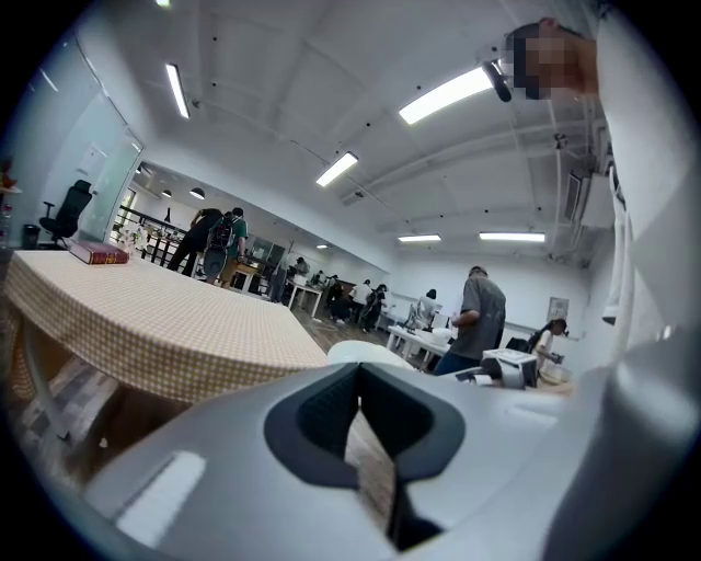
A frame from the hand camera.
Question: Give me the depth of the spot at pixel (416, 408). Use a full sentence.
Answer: The spot at pixel (416, 408) has a depth from the camera of 0.061 m.

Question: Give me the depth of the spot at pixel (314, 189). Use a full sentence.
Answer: The spot at pixel (314, 189) has a depth from the camera of 3.902 m.

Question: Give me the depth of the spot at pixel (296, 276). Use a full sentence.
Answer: The spot at pixel (296, 276) has a depth from the camera of 3.794 m.

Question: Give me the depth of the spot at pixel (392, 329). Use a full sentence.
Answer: The spot at pixel (392, 329) has a depth from the camera of 1.993 m.

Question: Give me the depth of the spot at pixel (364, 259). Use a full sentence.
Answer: The spot at pixel (364, 259) has a depth from the camera of 5.108 m.

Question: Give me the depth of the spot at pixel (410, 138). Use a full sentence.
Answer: The spot at pixel (410, 138) has a depth from the camera of 2.055 m.

